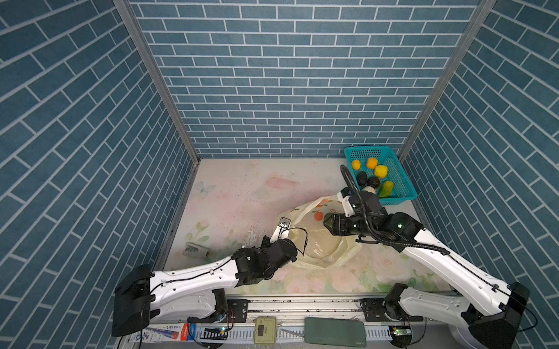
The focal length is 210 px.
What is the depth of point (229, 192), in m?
1.090
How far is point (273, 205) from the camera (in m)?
1.054
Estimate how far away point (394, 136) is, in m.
1.168
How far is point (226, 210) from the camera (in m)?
1.028
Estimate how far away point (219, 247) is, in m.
0.903
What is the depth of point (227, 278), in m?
0.500
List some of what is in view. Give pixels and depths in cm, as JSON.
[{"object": "aluminium base rail", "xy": [289, 311], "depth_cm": 76.8}]
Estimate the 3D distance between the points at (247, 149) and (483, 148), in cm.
103.8
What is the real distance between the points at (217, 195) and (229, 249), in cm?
30.6
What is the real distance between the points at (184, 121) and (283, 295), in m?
0.932
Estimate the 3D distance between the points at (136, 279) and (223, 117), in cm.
81.5
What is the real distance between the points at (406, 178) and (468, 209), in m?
0.276
